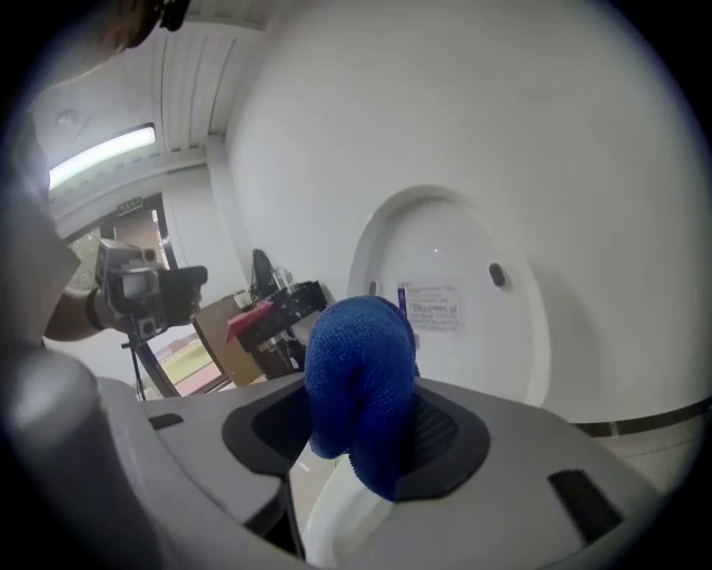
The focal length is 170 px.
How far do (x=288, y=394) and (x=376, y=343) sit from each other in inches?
1.96

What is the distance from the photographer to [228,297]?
1.482 meters

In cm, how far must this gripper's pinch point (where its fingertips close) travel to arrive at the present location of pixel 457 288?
26.5

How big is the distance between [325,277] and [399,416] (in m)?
0.784

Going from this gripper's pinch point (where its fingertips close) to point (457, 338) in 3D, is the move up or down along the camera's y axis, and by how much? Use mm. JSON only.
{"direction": "down", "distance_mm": 59}

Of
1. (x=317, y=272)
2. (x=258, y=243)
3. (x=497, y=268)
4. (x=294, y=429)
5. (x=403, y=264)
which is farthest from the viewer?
(x=258, y=243)

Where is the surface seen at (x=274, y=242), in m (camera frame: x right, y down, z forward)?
(-0.568, -0.287, 1.063)

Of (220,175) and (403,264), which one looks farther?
(220,175)

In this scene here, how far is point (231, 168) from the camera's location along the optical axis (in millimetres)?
1252

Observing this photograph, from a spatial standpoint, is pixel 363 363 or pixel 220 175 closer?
pixel 363 363

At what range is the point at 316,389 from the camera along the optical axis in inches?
2.97

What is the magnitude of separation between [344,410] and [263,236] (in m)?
1.373

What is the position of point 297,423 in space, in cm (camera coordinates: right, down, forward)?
(-3.2, 7.4, 7.1)

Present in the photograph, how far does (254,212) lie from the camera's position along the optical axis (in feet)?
3.764

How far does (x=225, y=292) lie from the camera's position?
149.4 centimetres

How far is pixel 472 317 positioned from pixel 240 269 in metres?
1.796

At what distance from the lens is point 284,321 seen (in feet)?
2.672

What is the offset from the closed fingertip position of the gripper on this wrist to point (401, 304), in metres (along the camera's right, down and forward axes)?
(0.106, -0.007, 0.265)

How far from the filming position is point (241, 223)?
140.7 cm

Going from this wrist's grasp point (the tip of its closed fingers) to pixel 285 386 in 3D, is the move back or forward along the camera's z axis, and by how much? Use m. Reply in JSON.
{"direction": "back", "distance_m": 0.031}

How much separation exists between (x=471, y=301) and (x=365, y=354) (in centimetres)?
28.4

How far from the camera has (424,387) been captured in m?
0.077

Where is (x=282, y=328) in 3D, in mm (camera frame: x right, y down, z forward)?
(-387, 230, 806)

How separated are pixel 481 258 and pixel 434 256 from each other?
0.085m

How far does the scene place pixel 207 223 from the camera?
1393 mm

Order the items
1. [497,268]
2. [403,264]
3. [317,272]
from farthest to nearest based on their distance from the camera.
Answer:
1. [317,272]
2. [403,264]
3. [497,268]

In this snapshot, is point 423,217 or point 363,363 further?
point 423,217
